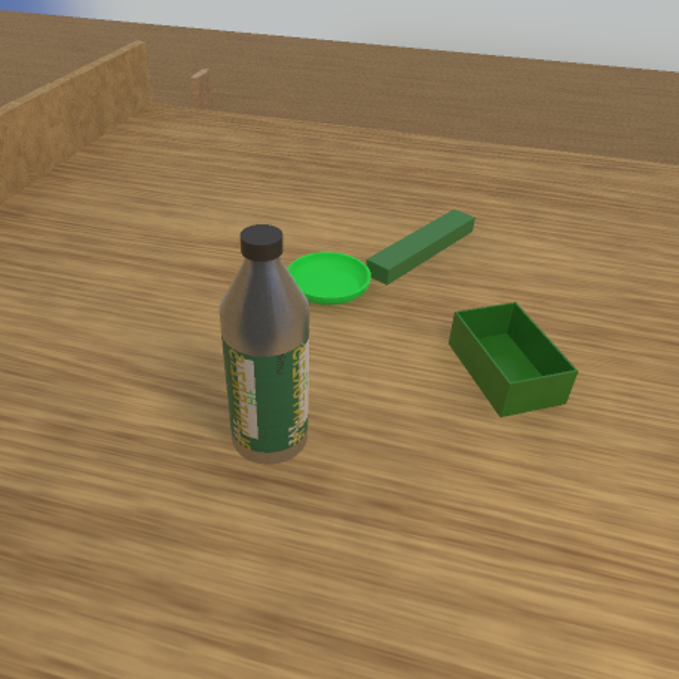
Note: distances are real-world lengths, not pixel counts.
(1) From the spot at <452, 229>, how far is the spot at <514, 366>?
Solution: 0.25 metres.
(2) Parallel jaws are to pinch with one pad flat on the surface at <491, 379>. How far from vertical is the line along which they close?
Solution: 90 degrees.
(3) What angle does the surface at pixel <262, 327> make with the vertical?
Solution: 26 degrees.
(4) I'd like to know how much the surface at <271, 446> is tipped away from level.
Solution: 90 degrees.
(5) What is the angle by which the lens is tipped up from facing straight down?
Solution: 51 degrees.
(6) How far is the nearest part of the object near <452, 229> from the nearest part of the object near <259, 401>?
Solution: 0.24 metres.
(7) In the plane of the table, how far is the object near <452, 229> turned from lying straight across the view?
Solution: 48 degrees.
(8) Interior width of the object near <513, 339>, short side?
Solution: 0.07 metres.
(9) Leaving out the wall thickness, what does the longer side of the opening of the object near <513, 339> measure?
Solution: 0.11 metres.
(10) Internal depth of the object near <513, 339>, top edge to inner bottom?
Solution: 0.04 metres.
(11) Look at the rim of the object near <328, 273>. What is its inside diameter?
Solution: 0.09 metres.
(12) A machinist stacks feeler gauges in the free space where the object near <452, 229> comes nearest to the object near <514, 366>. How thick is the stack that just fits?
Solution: 0.12 metres.
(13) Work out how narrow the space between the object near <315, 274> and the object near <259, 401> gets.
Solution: 0.16 metres.
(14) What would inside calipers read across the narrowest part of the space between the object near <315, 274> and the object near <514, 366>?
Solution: 0.12 metres.
